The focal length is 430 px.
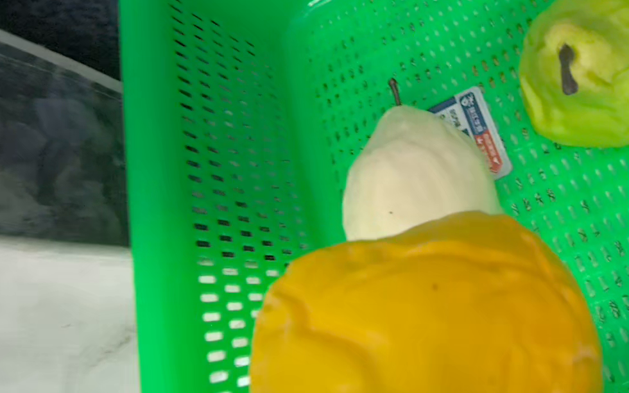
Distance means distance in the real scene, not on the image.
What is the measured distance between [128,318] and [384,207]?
0.141 m

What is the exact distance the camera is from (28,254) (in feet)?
0.631

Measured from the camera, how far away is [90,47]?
32.0 cm

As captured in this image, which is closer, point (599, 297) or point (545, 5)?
point (599, 297)

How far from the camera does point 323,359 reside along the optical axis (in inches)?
2.72

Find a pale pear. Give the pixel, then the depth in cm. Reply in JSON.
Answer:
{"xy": [413, 176], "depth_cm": 17.6}

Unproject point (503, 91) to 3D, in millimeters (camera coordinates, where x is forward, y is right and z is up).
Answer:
(223, 106, 55)

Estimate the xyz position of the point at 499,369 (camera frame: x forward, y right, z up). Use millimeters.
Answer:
(63, 29, -25)

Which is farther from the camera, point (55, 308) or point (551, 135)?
point (55, 308)

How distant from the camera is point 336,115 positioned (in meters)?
0.278

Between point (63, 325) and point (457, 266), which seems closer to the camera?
point (457, 266)

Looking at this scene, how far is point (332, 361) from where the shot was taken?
2.69 inches

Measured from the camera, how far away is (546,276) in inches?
2.80

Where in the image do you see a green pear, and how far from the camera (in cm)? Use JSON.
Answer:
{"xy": [599, 68], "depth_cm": 13.1}

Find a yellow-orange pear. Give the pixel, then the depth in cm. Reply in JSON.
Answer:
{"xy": [426, 356], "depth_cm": 6.5}

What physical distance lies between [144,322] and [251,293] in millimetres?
44

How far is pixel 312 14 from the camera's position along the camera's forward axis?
1.001ft

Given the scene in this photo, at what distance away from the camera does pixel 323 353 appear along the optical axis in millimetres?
70

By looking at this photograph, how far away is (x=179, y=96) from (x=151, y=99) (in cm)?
1.4
